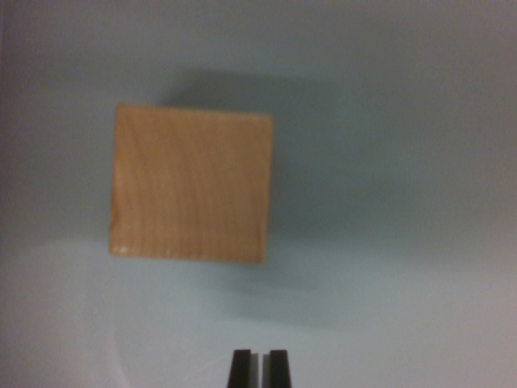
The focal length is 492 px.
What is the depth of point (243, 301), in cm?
18.7
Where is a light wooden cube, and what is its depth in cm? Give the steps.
Pixel: (191, 184)
Edge pixels: (112, 179), (268, 188)
Size in pixels = sqrt((268 - 112)**2 + (188 - 179)**2) = 156 px
Real size ~ 4.3 cm
Distance = focal length * real size / size in pixels = 492 * 4.3 / 156 = 13.6 cm
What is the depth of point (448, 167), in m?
0.189
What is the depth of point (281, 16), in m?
0.180
